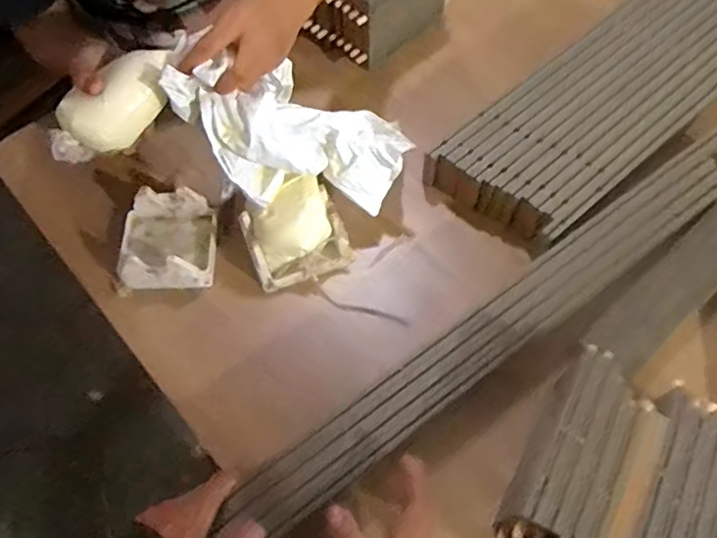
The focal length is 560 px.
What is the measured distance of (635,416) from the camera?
0.456 metres

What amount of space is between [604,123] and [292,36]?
391 mm

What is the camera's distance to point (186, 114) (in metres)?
0.568

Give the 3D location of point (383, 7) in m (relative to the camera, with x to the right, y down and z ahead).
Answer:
(0.034, -0.352, 0.747)

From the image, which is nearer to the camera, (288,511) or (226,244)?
(288,511)

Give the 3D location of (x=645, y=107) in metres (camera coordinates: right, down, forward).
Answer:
(0.357, -0.201, 0.692)

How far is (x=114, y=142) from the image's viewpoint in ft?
1.887

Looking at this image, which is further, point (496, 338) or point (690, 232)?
point (690, 232)

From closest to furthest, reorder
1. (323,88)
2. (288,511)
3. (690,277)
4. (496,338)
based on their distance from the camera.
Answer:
(288,511) < (496,338) < (690,277) < (323,88)

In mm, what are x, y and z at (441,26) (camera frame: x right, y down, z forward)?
(125, -366, 841)

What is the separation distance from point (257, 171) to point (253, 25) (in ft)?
0.478

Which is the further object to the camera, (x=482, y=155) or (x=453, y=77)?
(x=453, y=77)

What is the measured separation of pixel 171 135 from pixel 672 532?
2.206 feet

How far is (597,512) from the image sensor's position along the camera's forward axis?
424 millimetres

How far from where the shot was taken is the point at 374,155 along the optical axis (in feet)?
2.085

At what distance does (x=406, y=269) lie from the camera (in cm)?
66.9

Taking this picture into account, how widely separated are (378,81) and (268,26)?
29.2cm

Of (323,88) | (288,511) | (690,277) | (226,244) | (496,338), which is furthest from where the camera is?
(323,88)

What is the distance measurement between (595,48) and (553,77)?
80 millimetres

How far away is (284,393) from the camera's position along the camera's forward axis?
2.002 ft

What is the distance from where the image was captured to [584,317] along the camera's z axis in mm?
603

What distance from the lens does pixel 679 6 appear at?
2.531 feet

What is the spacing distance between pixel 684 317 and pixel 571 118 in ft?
0.881
